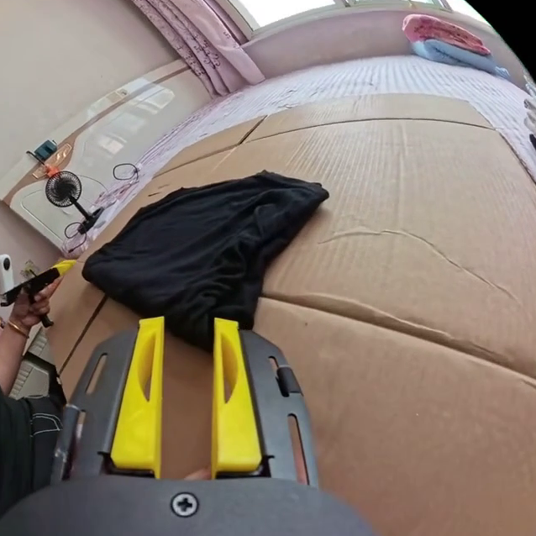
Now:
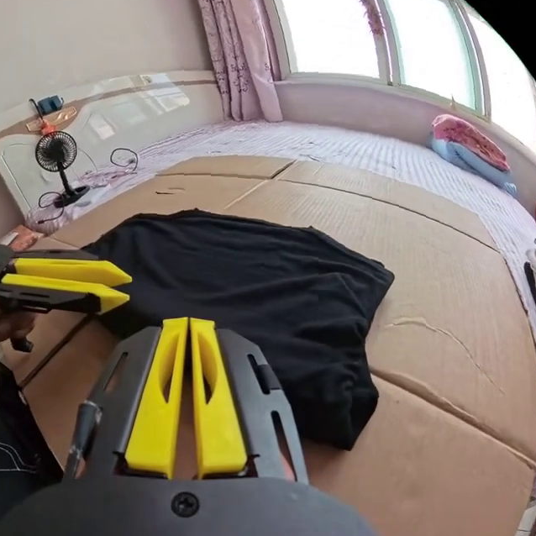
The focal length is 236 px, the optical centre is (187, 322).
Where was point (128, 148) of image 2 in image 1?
[127, 161]
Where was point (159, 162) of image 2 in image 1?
[156, 163]
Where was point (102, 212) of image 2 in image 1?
[111, 226]
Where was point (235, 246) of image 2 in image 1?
[187, 222]
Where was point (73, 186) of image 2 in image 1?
[90, 211]
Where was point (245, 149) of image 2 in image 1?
[228, 122]
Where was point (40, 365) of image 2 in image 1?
[69, 356]
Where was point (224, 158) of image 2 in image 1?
[206, 139]
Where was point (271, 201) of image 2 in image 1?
[233, 166]
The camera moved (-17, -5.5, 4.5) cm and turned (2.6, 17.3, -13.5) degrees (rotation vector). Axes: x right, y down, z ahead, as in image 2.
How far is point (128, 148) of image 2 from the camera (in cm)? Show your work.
Match in image 1: (127, 161)
Lens distortion: too large to triangulate
Depth by eye ≈ 140.9 cm
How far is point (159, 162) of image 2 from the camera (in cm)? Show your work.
Match in image 1: (156, 163)
Lens distortion: too large to triangulate
Depth by eye ≈ 116.9 cm
